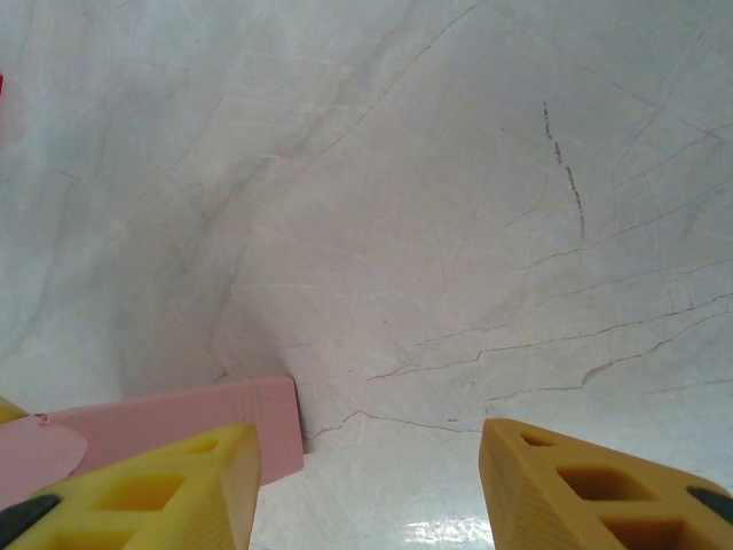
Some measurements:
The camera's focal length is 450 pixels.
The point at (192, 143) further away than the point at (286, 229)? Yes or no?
Yes.

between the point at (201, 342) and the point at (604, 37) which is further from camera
The point at (201, 342).

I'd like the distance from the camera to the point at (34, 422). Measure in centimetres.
Around 13.2 centimetres.

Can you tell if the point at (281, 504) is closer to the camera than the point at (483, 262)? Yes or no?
No.

